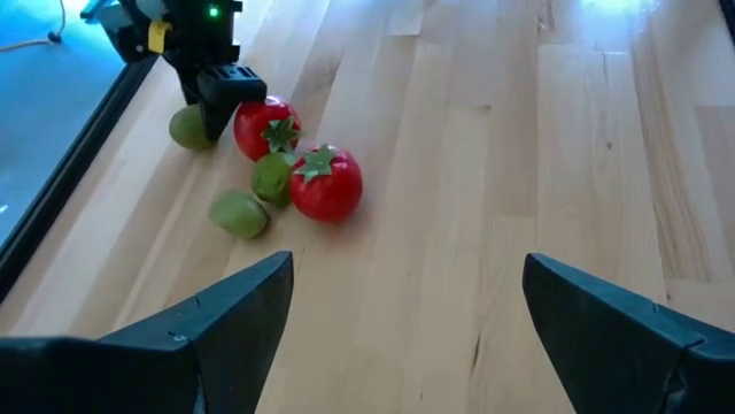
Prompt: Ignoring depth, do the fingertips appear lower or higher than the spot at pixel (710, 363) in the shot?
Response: Higher.

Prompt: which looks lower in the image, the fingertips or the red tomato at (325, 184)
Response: The fingertips.

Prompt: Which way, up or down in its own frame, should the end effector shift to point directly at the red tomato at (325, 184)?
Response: down

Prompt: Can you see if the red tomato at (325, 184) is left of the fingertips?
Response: Yes.

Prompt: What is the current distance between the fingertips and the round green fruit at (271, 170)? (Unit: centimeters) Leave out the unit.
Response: 27.3

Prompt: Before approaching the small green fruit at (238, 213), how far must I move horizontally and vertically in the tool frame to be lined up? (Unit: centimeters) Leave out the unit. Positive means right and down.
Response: (-13.4, 6.4)

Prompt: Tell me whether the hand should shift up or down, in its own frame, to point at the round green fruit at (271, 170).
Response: down

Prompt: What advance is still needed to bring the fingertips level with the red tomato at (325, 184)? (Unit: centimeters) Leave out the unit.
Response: 20.9

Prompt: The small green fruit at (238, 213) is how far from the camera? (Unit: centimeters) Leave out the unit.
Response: 34.5

